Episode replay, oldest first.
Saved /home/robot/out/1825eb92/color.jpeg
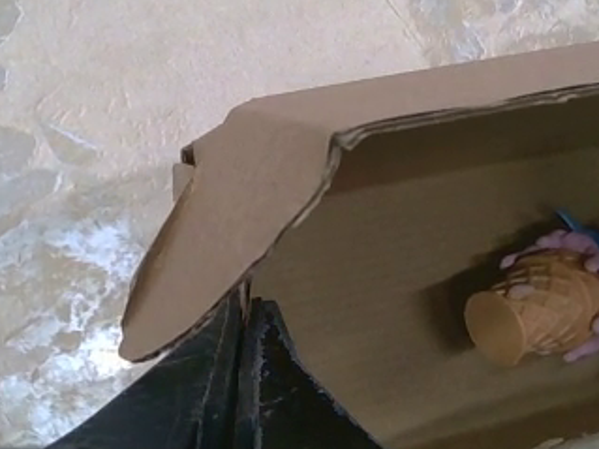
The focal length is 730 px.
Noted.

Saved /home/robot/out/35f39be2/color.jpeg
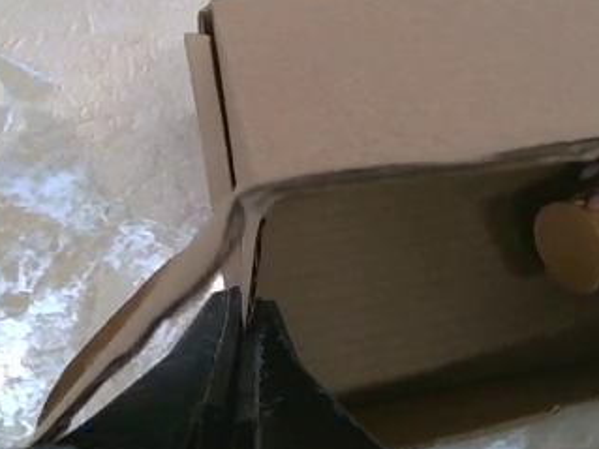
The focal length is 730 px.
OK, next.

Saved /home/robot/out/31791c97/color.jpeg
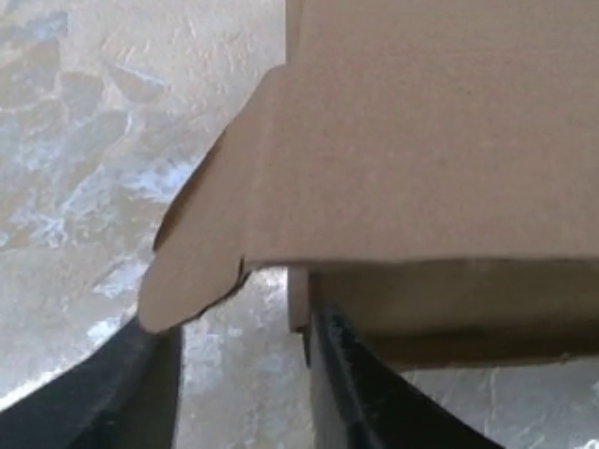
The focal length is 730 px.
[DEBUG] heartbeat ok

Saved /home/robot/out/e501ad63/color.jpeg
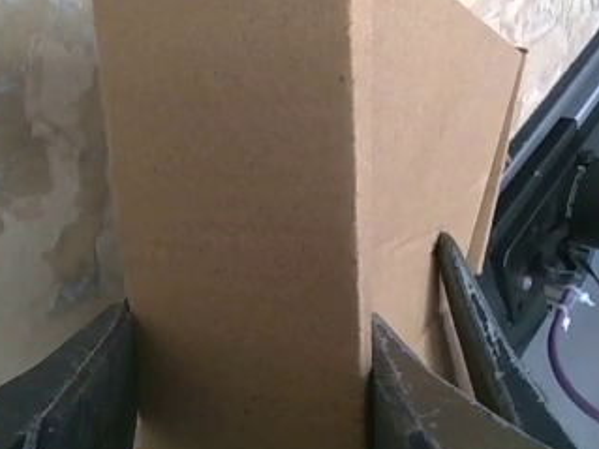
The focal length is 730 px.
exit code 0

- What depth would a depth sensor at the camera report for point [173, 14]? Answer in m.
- approx. 0.116m
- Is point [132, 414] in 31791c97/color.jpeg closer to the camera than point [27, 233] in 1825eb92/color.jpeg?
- yes
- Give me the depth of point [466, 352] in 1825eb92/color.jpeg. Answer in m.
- approx. 0.248m
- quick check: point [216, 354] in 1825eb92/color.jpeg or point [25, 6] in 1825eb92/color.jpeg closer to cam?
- point [216, 354] in 1825eb92/color.jpeg
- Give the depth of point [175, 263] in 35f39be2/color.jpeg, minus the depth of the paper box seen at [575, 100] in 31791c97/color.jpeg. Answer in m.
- 0.108m
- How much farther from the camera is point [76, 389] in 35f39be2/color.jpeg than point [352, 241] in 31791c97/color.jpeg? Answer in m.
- 0.121m
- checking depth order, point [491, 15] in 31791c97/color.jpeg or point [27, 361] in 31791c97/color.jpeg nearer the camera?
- point [491, 15] in 31791c97/color.jpeg
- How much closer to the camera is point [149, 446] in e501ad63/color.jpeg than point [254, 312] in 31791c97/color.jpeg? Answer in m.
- 0.081m
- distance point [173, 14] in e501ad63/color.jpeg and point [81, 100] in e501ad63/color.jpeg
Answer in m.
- approx. 0.113m
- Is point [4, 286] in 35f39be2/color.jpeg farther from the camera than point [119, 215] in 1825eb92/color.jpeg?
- no
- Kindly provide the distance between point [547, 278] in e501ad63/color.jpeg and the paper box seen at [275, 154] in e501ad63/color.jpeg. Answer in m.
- approx. 0.449m
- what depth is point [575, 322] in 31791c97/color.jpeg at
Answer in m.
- approx. 0.214m
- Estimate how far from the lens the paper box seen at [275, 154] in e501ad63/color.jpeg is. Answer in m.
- approx. 0.113m
